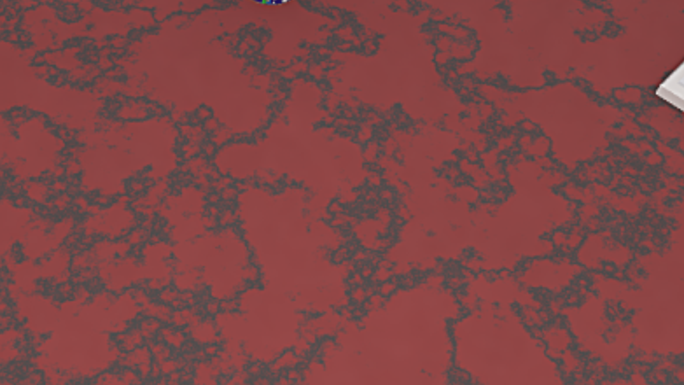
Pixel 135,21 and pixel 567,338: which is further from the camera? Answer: pixel 135,21
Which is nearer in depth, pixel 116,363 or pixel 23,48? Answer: pixel 116,363
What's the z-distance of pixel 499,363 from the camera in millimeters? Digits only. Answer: 673
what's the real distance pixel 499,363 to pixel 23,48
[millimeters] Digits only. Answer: 454
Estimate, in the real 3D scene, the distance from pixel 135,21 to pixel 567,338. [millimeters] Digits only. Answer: 434
